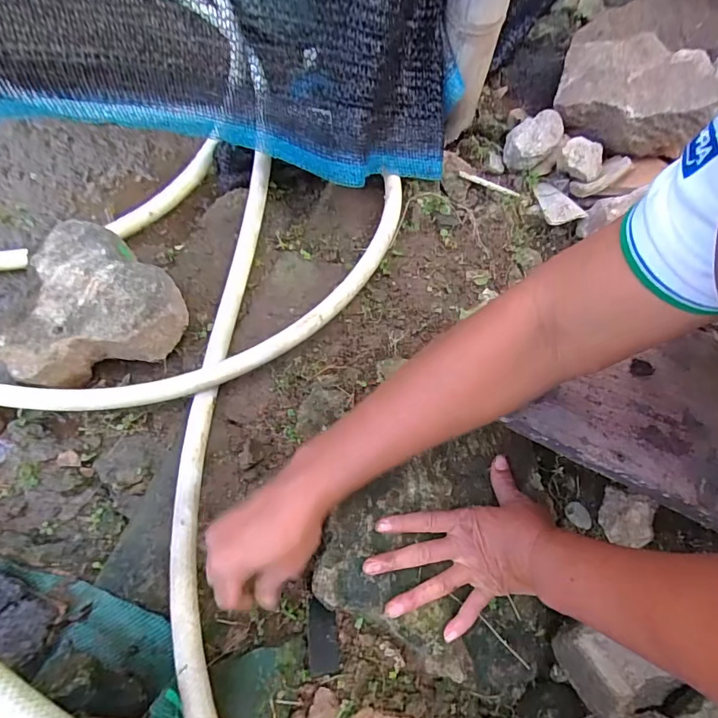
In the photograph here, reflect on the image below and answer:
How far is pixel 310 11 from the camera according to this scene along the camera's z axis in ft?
1.47

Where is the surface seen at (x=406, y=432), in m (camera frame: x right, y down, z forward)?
(0.035, 0.053, 0.313)

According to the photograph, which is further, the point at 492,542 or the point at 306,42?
the point at 306,42

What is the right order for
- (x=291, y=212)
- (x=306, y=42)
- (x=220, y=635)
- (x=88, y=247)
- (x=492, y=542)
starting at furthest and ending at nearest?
(x=291, y=212)
(x=88, y=247)
(x=306, y=42)
(x=220, y=635)
(x=492, y=542)

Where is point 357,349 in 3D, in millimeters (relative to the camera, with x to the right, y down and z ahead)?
(3, -6, 484)

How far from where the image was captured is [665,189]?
220 millimetres

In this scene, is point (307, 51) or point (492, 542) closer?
point (492, 542)

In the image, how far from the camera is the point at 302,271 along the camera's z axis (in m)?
0.55

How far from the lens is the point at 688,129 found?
0.50 m

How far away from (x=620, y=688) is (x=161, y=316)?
505mm

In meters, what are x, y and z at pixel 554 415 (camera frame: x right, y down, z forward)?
(0.166, 0.049, 0.364)

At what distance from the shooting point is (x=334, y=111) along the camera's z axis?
46.9 centimetres

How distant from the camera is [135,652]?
384mm

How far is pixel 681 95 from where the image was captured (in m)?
0.48

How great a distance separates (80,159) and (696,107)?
28.65 inches

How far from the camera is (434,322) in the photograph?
0.49 metres

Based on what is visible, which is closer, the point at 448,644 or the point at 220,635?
the point at 448,644

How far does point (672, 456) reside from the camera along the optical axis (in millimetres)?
349

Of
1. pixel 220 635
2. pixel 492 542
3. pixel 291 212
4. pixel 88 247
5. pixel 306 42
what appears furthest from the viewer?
pixel 291 212

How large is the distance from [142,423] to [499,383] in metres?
0.37

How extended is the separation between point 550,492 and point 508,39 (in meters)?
0.59

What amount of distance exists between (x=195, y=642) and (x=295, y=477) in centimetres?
15.1

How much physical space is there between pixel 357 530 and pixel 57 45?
498mm
